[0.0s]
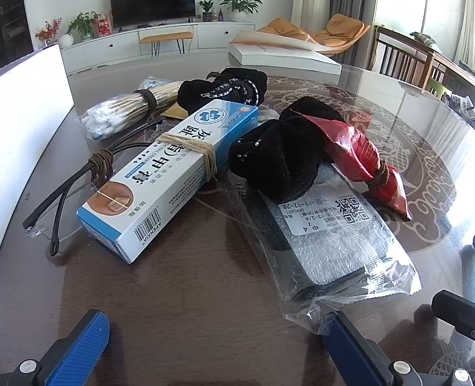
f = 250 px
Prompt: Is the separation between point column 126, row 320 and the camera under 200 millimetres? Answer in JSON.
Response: {"estimate": true}

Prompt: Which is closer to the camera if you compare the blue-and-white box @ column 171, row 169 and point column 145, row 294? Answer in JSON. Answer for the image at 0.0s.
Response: {"estimate": "point column 145, row 294"}

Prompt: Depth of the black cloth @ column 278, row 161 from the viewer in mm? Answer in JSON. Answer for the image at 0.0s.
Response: {"estimate_mm": 130}

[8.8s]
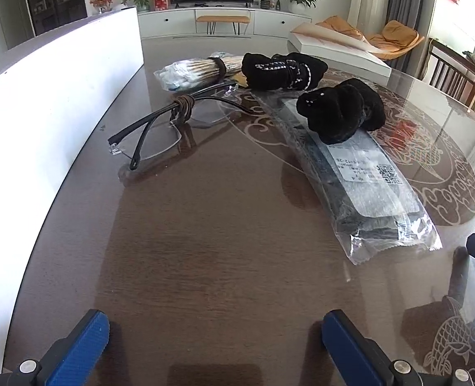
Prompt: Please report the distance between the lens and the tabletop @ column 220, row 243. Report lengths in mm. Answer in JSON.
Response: {"estimate_mm": 137}

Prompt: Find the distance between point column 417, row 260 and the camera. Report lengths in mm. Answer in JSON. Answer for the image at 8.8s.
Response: {"estimate_mm": 139}

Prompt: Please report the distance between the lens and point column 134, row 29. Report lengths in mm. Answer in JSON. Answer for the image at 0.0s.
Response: {"estimate_mm": 2194}

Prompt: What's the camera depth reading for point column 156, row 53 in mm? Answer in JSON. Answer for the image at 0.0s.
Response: {"estimate_mm": 2318}

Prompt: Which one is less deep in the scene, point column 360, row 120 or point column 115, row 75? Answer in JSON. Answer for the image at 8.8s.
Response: {"estimate": "point column 360, row 120"}

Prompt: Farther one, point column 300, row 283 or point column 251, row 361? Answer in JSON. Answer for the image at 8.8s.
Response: {"estimate": "point column 300, row 283"}

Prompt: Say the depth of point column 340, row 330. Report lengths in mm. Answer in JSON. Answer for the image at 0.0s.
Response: {"estimate_mm": 87}

